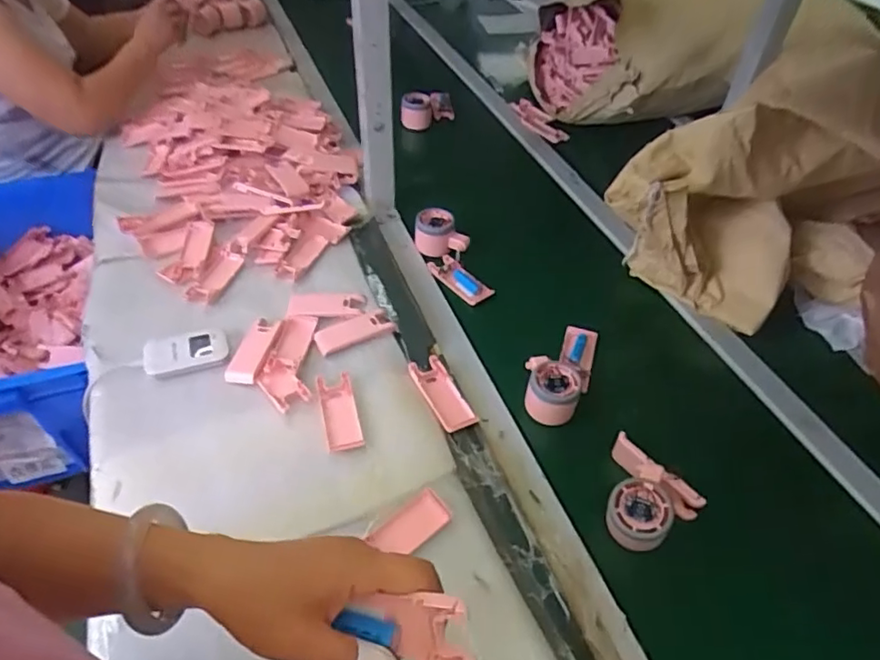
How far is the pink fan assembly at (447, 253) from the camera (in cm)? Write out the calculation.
Edges: (424, 209), (477, 305)
Real span: about 16.1 cm
Apparent span = sqrt((477 - 424)^2 + (305 - 209)^2) = 110 px
Focal length: about 580 px
Distance = focal length * real span / apparent span = 580 * 16.1 / 110 = 84.9 cm
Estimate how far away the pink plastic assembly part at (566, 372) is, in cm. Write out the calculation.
Edges: (568, 325), (550, 426)
Real span: about 12.6 cm
Apparent span = sqrt((568 - 550)^2 + (426 - 325)^2) = 103 px
Distance = focal length * real span / apparent span = 580 * 12.6 / 103 = 71.0 cm
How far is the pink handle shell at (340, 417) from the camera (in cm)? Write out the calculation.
Edges: (342, 373), (358, 448)
Real span: about 8.5 cm
Apparent span = sqrt((358 - 342)^2 + (448 - 373)^2) = 77 px
Distance = focal length * real span / apparent span = 580 * 8.5 / 77 = 64.0 cm
